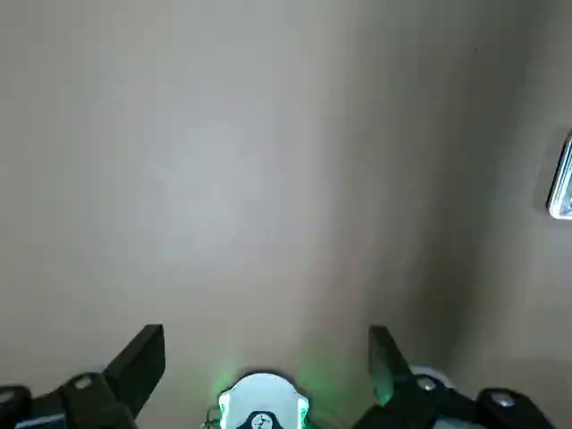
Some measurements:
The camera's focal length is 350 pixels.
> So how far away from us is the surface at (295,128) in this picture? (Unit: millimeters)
569 mm.
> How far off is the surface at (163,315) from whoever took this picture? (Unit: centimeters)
67.6 cm.
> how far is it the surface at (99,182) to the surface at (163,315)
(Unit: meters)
0.275 m.
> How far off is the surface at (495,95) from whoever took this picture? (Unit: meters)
0.553 m.
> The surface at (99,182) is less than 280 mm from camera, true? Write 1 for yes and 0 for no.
0
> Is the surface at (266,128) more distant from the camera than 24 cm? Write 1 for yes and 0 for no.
1
